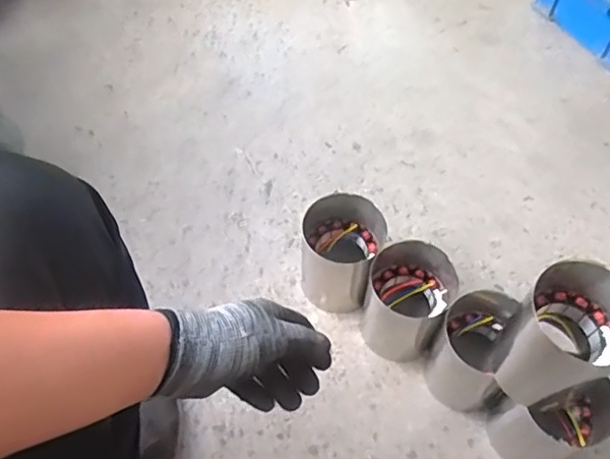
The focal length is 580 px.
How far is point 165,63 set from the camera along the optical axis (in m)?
1.18

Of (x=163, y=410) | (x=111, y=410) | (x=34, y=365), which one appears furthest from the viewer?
(x=163, y=410)

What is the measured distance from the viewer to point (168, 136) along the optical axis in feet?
3.62

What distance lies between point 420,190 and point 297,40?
44.2 centimetres

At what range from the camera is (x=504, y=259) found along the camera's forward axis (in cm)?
96.6

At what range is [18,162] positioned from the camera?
45.4cm

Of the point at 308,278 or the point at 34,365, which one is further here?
the point at 308,278

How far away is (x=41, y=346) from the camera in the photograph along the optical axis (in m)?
0.35

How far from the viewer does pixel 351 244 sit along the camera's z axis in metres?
0.93

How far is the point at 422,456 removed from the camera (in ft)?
2.59

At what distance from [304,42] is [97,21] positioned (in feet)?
1.39

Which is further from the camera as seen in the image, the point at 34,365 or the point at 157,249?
the point at 157,249

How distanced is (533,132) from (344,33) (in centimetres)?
45.1

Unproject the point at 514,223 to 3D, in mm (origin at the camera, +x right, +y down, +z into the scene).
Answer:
(371, -11, 1005)

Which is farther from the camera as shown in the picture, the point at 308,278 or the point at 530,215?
the point at 530,215

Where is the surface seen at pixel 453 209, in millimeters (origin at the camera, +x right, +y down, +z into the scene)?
(267, -36, 1026)

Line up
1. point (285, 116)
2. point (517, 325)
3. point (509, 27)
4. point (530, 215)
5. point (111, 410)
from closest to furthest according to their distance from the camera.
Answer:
point (111, 410) < point (517, 325) < point (530, 215) < point (285, 116) < point (509, 27)

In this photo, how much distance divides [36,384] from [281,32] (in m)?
1.03

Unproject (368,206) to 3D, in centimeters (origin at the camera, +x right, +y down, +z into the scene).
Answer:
(9.3, -3.4, 84.6)

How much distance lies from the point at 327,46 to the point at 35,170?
886 mm

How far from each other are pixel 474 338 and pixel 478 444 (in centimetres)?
15.0

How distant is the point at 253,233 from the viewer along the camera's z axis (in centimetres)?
98.9

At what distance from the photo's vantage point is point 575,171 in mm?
1063
